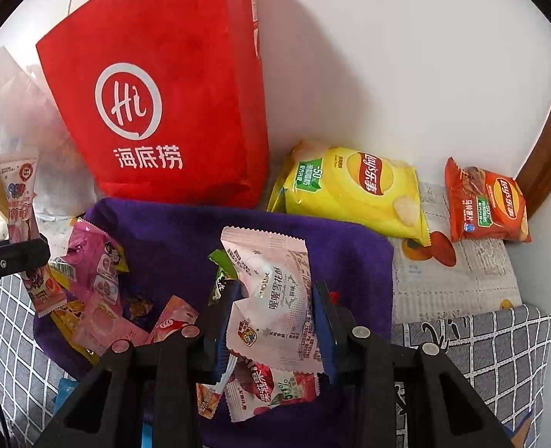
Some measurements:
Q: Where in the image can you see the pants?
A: no pants visible
Q: Give me the depth of the surface at x=288, y=106. Report lengths in centimeters.
A: 26.3 centimetres
Q: Give the depth of the white wall near x=406, y=61 relative to the camera. Report lengths in centimeters.
A: 18.9 centimetres
Q: Where in the image do you see a red bag, and how far from the camera (in centimeters)?
A: x=163, y=111, 16.9 centimetres
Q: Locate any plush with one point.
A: not in the image
